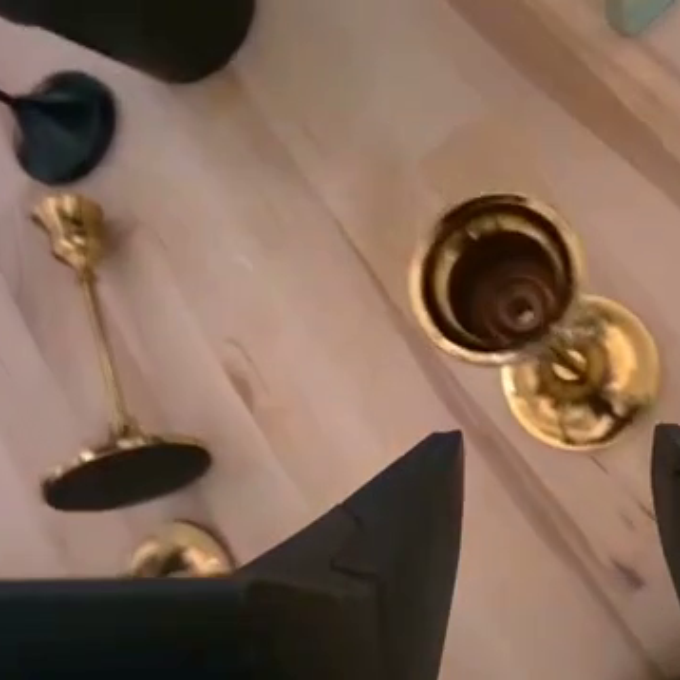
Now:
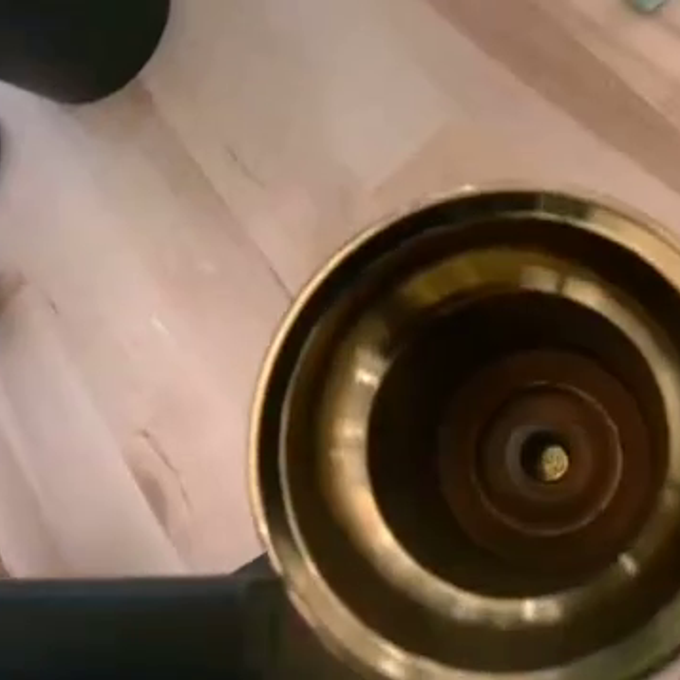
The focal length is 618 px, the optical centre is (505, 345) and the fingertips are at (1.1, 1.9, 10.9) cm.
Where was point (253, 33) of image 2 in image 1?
[323, 30]
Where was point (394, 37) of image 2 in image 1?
[434, 41]
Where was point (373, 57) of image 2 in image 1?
[417, 57]
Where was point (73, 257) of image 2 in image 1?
[177, 206]
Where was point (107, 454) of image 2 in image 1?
[204, 356]
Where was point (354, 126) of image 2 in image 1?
[402, 111]
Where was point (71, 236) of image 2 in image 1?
[175, 189]
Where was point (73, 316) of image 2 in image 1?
[177, 251]
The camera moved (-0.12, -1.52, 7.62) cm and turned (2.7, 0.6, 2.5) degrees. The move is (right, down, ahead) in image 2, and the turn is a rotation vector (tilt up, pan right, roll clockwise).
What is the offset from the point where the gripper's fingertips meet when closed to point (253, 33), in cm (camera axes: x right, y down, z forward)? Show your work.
In image 1: (323, 30)
Lens distortion: small
Corrected for the turn = (323, 30) rotated by (-2.7, -0.6, -2.5) degrees = (307, 73)
Disparity in x = 307 - 253 = 54 px
Pixels from centre = 307 - 505 = -198 px
Depth = (focal length * move right - pixels from centre * move ahead) / disparity = (618 * (-0.12) - (-198) * 7.62) / 54 = (-74.16 - (-1508.76)) / 54 = 1434.6 / 54 = 26.6 cm
Right of the camera ~ -11.0 cm
Down from the camera ~ -13.5 cm
Offset = (right, down, depth) - fingertips = (-11.0, -13.5, 26.6) - (1.1, 1.9, 10.9) = (-12.1, -15.4, 15.7) cm
Between the fingers? no
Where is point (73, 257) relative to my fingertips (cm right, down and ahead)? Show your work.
In image 1: (177, 206)
Lens distortion: small
Corrected for the turn = (177, 206) rotated by (-2.7, -0.6, -2.5) degrees = (167, 250)
Disparity in x = 167 - 73 = 94 px
Pixels from centre = 167 - 505 = -338 px
Depth = (focal length * move right - pixels from centre * move ahead) / disparity = (618 * (-0.12) - (-338) * 7.62) / 94 = (-74.16 - (-2575.56)) / 94 = 2501.4 / 94 = 26.6 cm
Right of the camera ~ -18.8 cm
Down from the camera ~ -3.9 cm
Offset = (right, down, depth) - fingertips = (-18.8, -3.9, 26.6) - (1.1, 1.9, 10.9) = (-19.9, -5.8, 15.7) cm
Between the fingers? no
